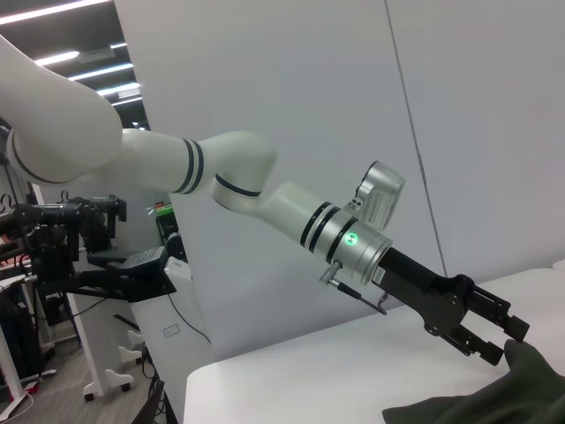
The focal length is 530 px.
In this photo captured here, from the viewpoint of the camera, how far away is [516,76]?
0.854m

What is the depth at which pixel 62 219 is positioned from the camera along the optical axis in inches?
58.12

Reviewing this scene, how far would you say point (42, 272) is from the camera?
4.699 ft

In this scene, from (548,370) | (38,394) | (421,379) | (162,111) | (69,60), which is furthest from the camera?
(69,60)

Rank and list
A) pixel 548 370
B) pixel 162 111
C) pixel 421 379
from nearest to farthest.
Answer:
pixel 548 370
pixel 421 379
pixel 162 111

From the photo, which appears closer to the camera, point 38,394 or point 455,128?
point 455,128

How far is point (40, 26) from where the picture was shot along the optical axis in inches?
209.90

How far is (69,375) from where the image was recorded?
11.598ft

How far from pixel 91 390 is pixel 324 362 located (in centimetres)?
268.7

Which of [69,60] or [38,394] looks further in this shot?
[69,60]

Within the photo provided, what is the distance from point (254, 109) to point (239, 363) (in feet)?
1.230

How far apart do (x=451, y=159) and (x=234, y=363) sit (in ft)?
1.509

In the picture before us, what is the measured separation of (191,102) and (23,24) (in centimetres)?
534.2

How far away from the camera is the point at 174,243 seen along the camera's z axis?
166.6 centimetres

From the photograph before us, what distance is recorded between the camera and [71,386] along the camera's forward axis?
10.896 ft

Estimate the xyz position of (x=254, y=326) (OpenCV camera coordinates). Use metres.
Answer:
(-0.052, 0.175, 0.831)

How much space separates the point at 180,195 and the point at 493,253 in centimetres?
50.9

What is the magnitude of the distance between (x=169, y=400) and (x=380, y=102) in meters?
1.259

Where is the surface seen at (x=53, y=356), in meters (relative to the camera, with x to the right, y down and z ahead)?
(-1.788, 1.088, 4.118)

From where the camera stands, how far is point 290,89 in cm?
80.5

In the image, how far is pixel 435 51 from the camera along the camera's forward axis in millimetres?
830

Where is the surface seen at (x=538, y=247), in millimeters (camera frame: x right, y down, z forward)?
(412, 56, 889)

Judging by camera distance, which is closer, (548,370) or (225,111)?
(548,370)
